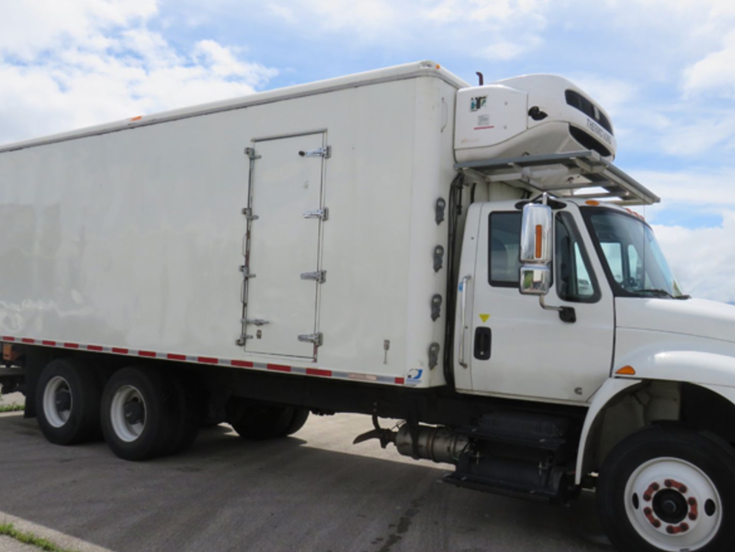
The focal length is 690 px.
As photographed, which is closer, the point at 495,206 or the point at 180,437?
the point at 495,206

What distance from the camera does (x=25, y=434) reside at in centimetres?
866

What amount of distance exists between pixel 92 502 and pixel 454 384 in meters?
3.16

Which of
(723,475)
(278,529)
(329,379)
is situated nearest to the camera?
(723,475)

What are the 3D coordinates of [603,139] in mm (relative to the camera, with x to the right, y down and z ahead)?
(2099, -1209, 6041)

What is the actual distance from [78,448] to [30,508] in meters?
2.46

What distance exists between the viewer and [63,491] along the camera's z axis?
605cm

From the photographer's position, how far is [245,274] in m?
6.28

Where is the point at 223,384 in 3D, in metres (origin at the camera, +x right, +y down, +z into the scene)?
(-1.49, 1.13, 7.15)

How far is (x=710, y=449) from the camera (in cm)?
426

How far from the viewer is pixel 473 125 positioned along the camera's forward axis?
17.9ft

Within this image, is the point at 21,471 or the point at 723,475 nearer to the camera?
the point at 723,475

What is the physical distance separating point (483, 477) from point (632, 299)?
1708mm

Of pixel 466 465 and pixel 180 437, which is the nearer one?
pixel 466 465

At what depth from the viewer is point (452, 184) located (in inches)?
218

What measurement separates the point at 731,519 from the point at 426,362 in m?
2.29

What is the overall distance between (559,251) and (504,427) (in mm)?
1398

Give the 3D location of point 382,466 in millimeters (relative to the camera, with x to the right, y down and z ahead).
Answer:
(167, 2055, 7377)

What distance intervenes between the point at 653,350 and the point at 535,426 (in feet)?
3.40

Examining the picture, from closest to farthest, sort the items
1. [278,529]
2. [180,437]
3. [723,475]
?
[723,475] < [278,529] < [180,437]

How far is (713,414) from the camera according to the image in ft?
15.4

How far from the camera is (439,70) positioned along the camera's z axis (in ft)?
17.7

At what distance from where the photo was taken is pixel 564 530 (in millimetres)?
5370
